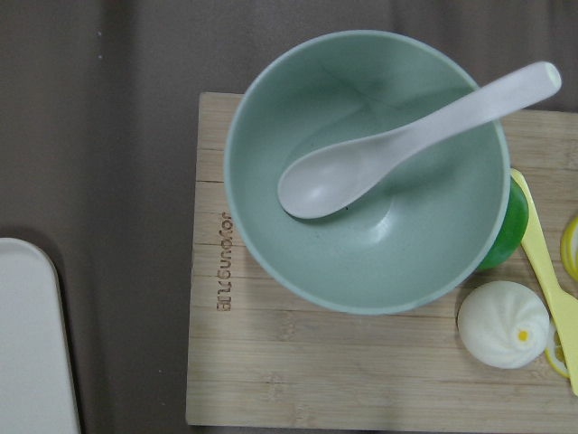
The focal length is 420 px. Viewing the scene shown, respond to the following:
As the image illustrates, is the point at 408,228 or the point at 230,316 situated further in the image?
the point at 230,316

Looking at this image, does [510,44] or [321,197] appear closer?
[321,197]

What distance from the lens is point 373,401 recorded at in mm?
310

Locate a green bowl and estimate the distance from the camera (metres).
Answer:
[397, 240], 0.245 metres

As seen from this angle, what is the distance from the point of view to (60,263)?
310mm

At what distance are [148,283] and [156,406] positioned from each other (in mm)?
92

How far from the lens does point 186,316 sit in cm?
31.2

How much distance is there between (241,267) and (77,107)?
6.68 inches

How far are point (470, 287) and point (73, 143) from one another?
315 millimetres

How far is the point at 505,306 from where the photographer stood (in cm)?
28.3

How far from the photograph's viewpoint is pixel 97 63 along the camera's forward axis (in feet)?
1.012

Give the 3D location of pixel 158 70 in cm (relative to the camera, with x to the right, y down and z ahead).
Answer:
(-9.7, -10.7, 30.9)

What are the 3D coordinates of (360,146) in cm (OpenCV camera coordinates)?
(3.9, -3.8, 22.9)

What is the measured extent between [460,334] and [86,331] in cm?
27.6

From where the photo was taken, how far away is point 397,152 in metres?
0.218

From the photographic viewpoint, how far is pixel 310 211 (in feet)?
0.787

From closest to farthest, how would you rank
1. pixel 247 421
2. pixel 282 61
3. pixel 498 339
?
pixel 282 61 → pixel 498 339 → pixel 247 421

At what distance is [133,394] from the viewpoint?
1.021 feet
